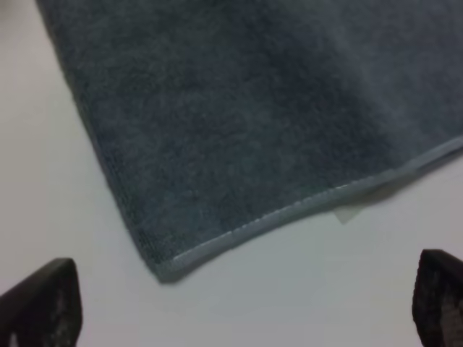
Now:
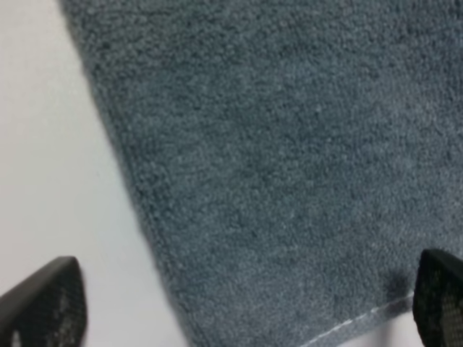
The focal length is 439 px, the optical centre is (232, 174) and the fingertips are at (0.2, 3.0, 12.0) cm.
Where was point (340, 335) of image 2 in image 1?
[225, 240]
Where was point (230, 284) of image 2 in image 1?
[159, 208]
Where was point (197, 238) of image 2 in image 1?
[140, 183]
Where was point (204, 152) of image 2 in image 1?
[142, 139]
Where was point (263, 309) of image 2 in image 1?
[179, 223]
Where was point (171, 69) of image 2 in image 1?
[122, 96]
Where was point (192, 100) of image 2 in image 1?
[134, 111]
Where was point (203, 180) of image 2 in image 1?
[142, 153]
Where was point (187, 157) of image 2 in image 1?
[132, 140]
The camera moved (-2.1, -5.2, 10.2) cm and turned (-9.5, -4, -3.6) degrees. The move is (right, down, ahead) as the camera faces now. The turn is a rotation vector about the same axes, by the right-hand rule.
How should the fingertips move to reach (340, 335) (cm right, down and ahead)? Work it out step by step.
Same point in image 1: (225, 240)
Lens distortion: small
Without the rotation = (225, 240) rotated by (9.5, 4, 3.6) degrees = (254, 167)
Disparity in y = 167 - 335 = -168 px
Pixels from centre = 167 - 174 = -7 px
Depth = (focal length * move down - pixels from centre * move ahead) / disparity = (439 * (-5.2) - (-7) * 10.2) / (-168) = (-2282.8 - (-71.4)) / (-168) = -2211.4 / (-168) = 13.2 cm
Right of the camera = (x - centre x) * depth / focal length = (340 - 232) * 13.2 / 439 = 3.2 cm
Down from the camera = (y - centre y) * depth / focal length = (335 - 174) * 13.2 / 439 = 4.8 cm
From the fingertips = (right, down, depth) - fingertips = (3.2, 4.8, 13.2) - (0.2, 3.0, 12.0) = (3.0, 1.8, 1.2) cm
Would closing now pinch that exact spot? no
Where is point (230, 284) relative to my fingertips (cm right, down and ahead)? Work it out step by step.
Same point in image 1: (159, 208)
Lens distortion: small
Without the rotation = (159, 208) rotated by (9.5, 4, 3.6) degrees = (190, 131)
Disparity in y = 131 - 284 = -153 px
Pixels from centre = 131 - 174 = -43 px
Depth = (focal length * move down - pixels from centre * move ahead) / disparity = (439 * (-5.2) - (-43) * 10.2) / (-153) = (-2282.8 - (-438.6)) / (-153) = -1844.2 / (-153) = 12.1 cm
Right of the camera = (x - centre x) * depth / focal length = (230 - 232) * 12.1 / 439 = -0.1 cm
Down from the camera = (y - centre y) * depth / focal length = (284 - 174) * 12.1 / 439 = 3.0 cm
From the fingertips = (right, down, depth) - fingertips = (-0.1, 3.0, 12.1) - (0.2, 3.0, 12.0) = (-0.3, 0.0, 0.1) cm
Would closing now pinch that exact spot? yes
